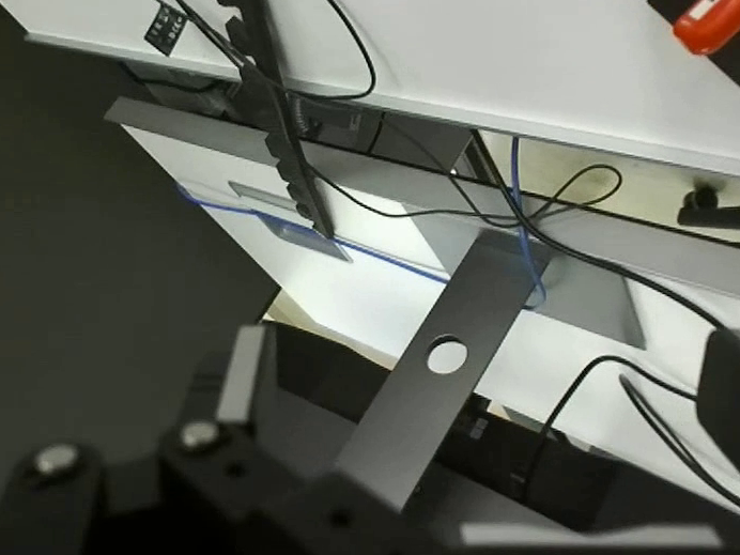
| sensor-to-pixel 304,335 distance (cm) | 91.7 |
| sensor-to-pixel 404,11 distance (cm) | 52.5 |
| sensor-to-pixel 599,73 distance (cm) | 47.8 |
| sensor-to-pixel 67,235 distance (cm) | 113.0 |
